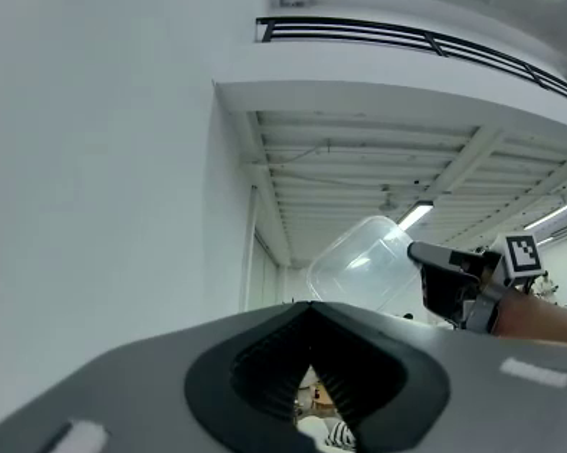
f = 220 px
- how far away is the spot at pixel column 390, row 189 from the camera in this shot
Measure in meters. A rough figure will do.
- 2.29 m
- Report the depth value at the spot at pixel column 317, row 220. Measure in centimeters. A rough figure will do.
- 337 cm
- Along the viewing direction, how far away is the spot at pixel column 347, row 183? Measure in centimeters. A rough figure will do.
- 225 cm
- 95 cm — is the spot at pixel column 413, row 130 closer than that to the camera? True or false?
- false
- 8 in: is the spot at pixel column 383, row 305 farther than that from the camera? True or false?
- true
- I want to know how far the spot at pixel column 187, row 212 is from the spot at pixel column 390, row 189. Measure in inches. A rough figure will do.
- 86 in
